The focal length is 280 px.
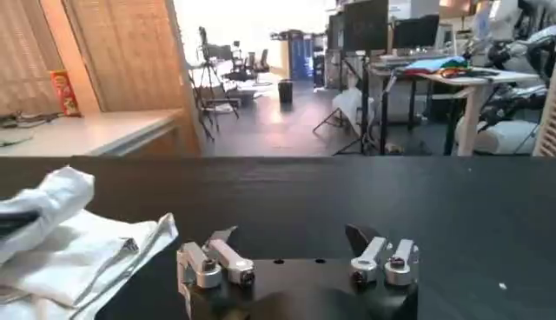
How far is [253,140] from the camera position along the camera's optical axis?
11.382 ft

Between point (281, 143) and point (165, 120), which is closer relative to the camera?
point (165, 120)

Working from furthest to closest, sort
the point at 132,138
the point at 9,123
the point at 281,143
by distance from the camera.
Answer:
the point at 281,143, the point at 9,123, the point at 132,138

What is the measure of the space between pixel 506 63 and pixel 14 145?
10.004ft

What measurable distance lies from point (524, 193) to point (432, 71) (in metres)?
1.439

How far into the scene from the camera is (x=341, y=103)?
331.5 cm

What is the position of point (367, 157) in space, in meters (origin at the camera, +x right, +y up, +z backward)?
(0.181, 0.012, -0.585)

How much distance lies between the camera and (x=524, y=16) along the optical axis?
2.208 meters

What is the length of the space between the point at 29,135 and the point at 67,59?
61.5 centimetres

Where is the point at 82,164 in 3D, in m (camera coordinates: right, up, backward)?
(-0.497, -0.002, -0.706)

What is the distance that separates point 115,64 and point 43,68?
64.3 centimetres

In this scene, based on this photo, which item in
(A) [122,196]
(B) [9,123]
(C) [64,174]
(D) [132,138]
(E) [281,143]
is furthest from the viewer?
(E) [281,143]

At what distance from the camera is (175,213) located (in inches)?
17.87

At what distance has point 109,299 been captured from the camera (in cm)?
29.2

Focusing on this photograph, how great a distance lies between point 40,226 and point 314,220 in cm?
32.3

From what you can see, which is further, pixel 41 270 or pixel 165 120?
pixel 165 120

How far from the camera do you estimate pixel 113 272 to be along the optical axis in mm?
313

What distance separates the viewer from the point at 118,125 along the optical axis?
1092 millimetres

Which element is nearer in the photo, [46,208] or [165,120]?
[46,208]

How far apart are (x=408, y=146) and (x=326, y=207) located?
108.13 inches

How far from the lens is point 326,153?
2.861m

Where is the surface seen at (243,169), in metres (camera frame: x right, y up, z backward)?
(-0.076, -0.011, -0.590)

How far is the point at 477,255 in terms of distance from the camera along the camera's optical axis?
31.1 centimetres
